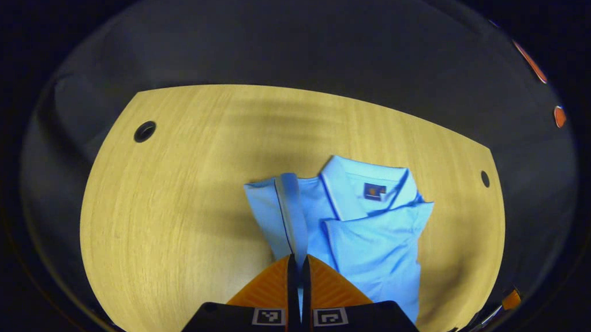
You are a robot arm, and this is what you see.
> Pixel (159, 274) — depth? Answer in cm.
about 17.6 centimeters
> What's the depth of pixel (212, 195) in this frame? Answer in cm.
about 24.7 centimeters
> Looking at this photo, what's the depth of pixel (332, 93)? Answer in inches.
about 14.1 inches
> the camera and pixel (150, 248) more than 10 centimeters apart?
yes
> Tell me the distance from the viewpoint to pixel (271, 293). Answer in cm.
about 7.8 centimeters
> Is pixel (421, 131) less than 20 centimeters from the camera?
no
